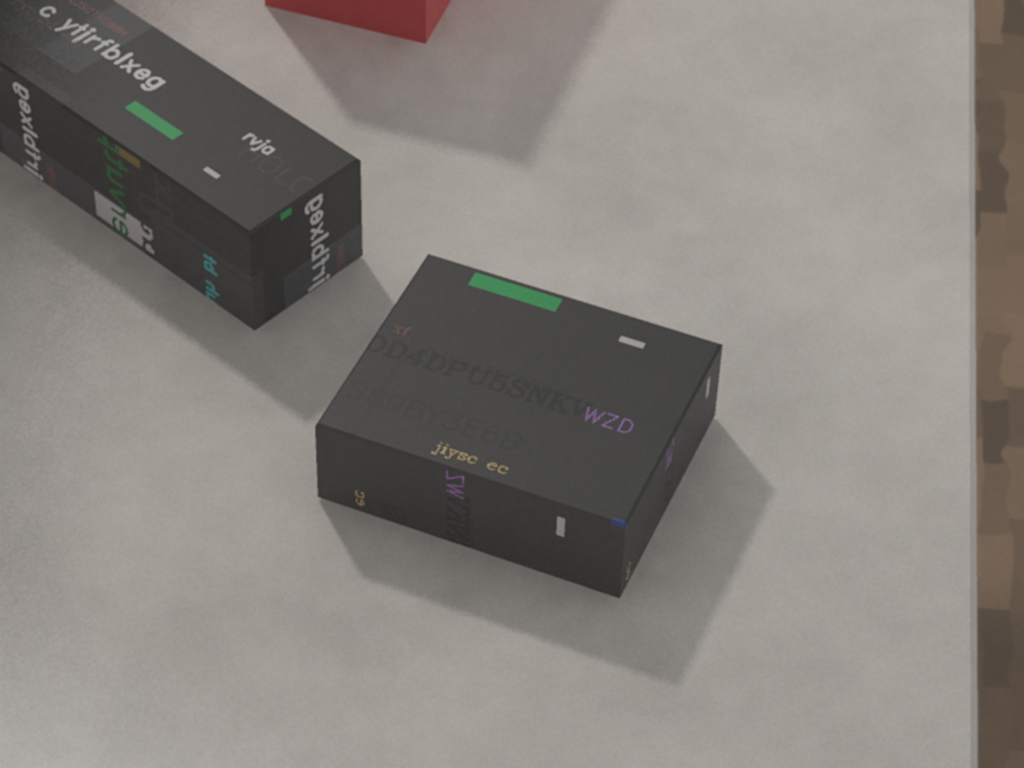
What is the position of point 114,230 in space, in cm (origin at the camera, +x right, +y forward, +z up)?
(-11.3, 80.6, 4.4)

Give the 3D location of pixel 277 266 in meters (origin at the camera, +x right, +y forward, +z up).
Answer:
(-0.064, 0.773, 0.032)

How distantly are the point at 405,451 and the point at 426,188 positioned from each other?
134 mm

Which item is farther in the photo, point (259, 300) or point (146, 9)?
point (146, 9)

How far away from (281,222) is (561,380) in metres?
0.09

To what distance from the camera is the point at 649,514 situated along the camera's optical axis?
2.361 feet

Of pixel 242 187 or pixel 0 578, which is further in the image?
pixel 242 187

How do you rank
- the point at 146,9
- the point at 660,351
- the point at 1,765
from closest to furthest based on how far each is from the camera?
1. the point at 1,765
2. the point at 660,351
3. the point at 146,9

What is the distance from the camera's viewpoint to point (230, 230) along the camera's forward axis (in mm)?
760

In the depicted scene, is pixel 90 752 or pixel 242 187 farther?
pixel 242 187

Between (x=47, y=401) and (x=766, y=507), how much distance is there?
0.636 ft

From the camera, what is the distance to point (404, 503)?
0.72m

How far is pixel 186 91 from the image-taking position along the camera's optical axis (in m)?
0.79

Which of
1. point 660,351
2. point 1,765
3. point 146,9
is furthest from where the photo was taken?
point 146,9

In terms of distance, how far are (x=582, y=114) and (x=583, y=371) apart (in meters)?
0.14

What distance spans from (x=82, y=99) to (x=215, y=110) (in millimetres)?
37

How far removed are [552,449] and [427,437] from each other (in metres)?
0.03

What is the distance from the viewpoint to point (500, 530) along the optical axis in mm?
717

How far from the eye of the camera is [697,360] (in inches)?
29.03

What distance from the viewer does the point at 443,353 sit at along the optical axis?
0.74 metres

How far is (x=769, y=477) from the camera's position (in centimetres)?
74.8

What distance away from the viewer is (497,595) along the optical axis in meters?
0.72

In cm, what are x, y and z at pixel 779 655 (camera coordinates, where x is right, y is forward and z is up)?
(6.7, 70.6, -6.8)
